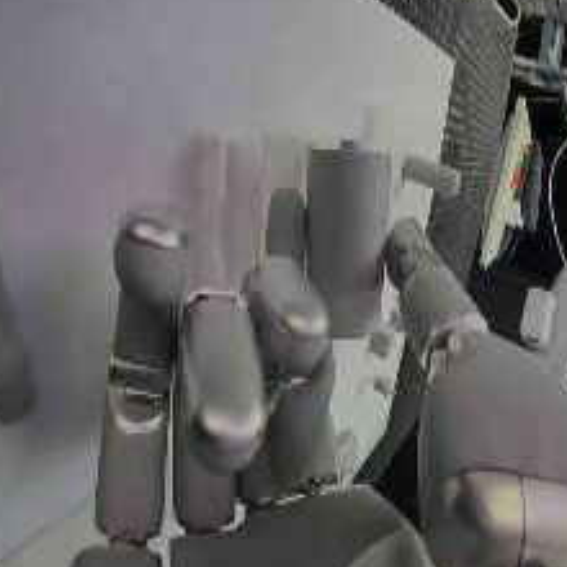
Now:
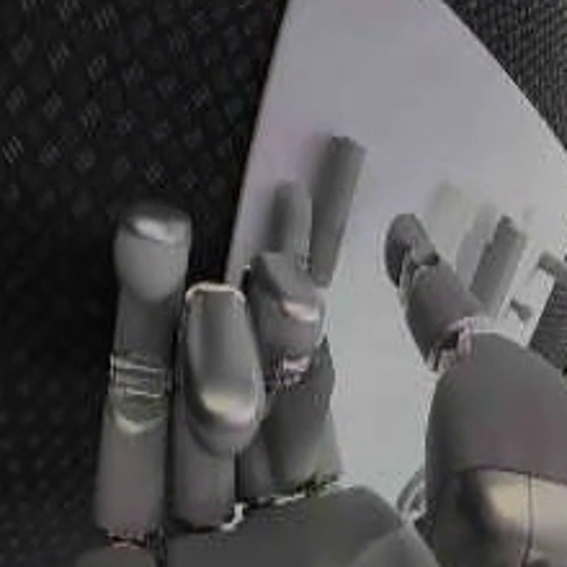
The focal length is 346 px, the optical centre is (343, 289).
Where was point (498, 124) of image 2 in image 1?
[284, 19]
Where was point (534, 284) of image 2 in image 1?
[409, 197]
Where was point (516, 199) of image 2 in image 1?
[348, 111]
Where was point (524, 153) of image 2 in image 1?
[344, 45]
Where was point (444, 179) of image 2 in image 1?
[201, 136]
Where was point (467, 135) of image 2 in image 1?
[226, 54]
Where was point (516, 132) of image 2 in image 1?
[322, 21]
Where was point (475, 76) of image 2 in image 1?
out of view
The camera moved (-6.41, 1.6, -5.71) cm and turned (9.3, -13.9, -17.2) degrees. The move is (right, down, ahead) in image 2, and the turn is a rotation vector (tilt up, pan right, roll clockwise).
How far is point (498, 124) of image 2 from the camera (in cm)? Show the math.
Same point in image 1: (284, 19)
Lens distortion: too large to triangulate
Depth by eye ≈ 19.2 cm
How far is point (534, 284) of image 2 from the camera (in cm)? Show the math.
Same point in image 1: (409, 197)
Lens distortion: too large to triangulate
Depth by eye ≈ 31.5 cm
